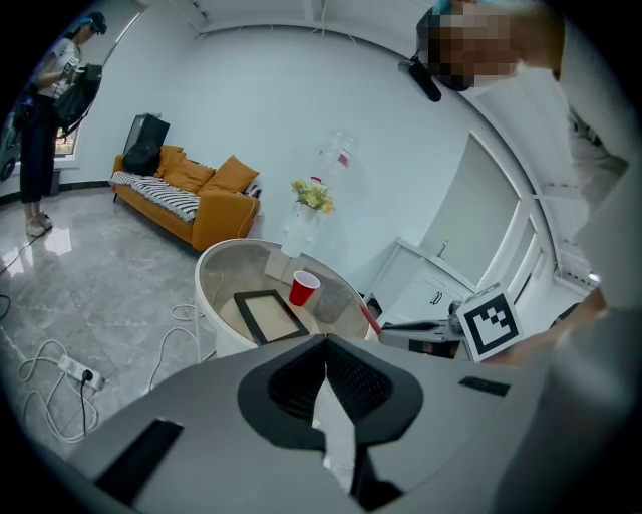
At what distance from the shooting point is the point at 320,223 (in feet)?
3.677

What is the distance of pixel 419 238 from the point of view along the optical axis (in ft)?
4.563

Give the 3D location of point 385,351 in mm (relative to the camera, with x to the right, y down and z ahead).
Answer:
(36, 56, 78)

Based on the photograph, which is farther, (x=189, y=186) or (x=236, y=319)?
(x=189, y=186)

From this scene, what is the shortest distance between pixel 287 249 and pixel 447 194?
67.11 inches

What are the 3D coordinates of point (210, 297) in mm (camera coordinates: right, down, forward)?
(-241, 84, 272)

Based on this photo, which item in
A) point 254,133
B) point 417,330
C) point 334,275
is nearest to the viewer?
point 417,330

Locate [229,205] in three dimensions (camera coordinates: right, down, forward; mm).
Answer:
(-653, -363, 914)

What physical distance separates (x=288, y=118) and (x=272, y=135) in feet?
0.700

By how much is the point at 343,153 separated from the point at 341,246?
2.652ft

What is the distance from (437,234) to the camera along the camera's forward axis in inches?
55.22

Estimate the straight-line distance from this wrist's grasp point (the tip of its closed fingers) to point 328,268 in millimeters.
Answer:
659

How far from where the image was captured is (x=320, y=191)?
0.584 m

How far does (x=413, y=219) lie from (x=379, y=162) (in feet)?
2.074

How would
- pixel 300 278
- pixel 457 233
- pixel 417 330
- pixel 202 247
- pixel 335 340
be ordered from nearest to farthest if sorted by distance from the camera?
pixel 335 340, pixel 417 330, pixel 300 278, pixel 202 247, pixel 457 233

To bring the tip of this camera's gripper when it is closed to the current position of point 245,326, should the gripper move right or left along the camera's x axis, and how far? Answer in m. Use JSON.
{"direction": "left", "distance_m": 0.160}

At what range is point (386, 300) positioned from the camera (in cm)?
123.6

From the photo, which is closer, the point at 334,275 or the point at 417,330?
the point at 417,330

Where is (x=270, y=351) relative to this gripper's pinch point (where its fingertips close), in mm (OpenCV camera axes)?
(-40, 2, -32)

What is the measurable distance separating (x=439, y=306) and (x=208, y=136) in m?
2.838

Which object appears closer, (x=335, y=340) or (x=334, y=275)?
(x=335, y=340)

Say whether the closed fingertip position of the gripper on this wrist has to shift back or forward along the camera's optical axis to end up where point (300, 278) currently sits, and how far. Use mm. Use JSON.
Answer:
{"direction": "forward", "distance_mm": 281}

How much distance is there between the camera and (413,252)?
112.9cm

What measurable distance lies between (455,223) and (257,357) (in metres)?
2.035

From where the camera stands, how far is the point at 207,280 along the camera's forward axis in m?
0.311

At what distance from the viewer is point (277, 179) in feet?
4.170

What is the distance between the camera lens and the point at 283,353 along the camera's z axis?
77 millimetres
